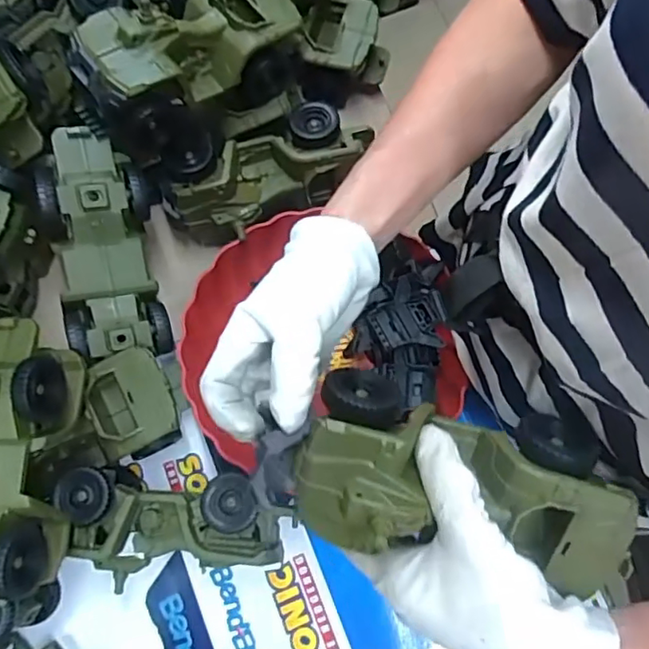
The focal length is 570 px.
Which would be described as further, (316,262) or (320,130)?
(320,130)

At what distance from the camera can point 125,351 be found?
476 mm

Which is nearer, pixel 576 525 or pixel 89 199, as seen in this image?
pixel 576 525

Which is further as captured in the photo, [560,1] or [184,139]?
[184,139]

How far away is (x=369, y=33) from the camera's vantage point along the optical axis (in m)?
0.541

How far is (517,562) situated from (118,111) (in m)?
0.399

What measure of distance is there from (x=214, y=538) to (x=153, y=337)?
6.94 inches

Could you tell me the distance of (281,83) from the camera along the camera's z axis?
0.518 metres

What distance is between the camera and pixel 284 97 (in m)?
0.528

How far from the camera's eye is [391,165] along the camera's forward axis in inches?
13.55

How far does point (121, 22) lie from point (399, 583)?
1.382 ft

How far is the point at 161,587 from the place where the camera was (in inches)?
19.35

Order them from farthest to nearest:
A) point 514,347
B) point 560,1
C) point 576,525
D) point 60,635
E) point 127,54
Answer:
point 60,635, point 127,54, point 514,347, point 560,1, point 576,525

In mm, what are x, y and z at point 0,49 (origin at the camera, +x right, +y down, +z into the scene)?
(-226, -192, 421)

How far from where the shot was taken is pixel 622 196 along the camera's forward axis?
8.67 inches

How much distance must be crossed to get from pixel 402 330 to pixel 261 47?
0.831ft

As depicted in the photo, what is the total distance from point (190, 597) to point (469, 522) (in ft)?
1.026

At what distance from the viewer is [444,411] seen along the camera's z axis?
49.8 cm

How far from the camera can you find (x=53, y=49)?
1.627 feet

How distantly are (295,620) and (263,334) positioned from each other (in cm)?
29.3

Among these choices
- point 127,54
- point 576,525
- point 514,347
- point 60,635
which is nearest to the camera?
point 576,525

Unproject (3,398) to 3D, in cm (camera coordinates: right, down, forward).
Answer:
(-21.9, 5.1, 40.1)

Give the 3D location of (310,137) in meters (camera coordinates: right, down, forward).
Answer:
(-0.011, -0.161, 0.506)
